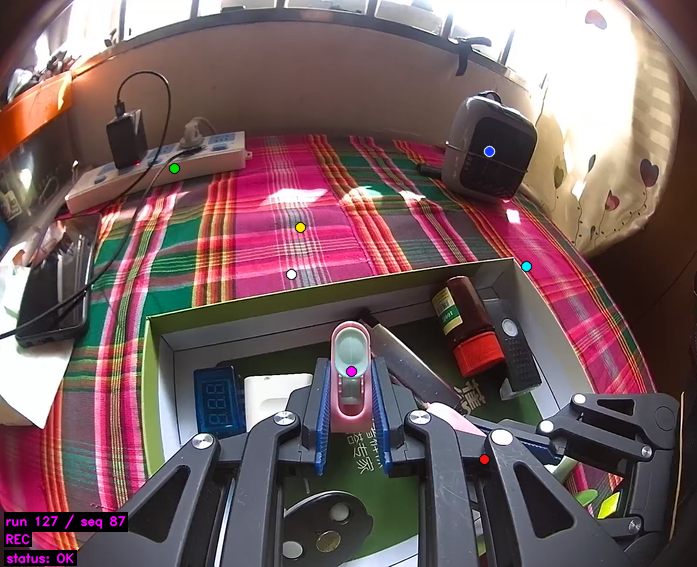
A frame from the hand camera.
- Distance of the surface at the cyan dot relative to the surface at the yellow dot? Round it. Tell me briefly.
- Estimated: 9 inches.
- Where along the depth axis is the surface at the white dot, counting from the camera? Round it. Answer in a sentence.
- I'd say 7 inches.
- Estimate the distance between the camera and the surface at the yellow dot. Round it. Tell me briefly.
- Maybe 8 inches.
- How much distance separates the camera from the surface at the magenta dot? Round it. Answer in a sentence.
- I'd say 4 inches.
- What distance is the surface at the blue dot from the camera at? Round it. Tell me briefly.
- About 10 inches from the camera.
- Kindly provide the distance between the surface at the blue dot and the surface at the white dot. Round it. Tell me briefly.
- About 10 inches, straight-line.
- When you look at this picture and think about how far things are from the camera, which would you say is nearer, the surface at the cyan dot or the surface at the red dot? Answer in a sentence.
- The surface at the red dot is in front.
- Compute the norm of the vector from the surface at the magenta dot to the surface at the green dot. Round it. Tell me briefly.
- Roughly 11 inches in a straight line.
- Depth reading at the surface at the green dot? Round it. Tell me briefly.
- Estimated at 9 inches.
